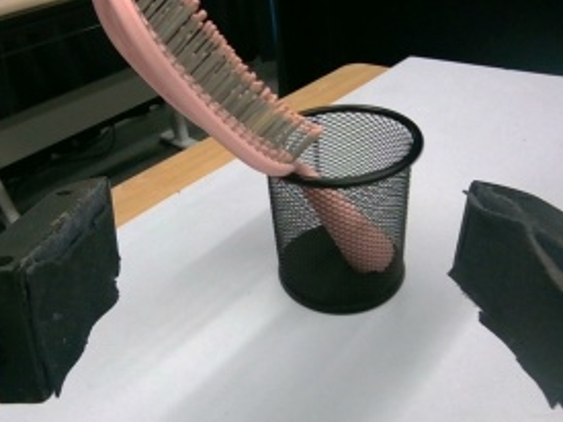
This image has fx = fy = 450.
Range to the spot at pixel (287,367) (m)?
It's roughly 0.247 metres from the lens.
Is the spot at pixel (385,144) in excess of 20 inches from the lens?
no
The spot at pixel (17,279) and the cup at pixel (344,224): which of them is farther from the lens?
The cup at pixel (344,224) is further away.
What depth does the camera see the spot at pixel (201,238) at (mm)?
352 millimetres.
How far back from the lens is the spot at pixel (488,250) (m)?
Maybe 0.091 metres.
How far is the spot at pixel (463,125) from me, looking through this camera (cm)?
I'd say 45.8 centimetres.
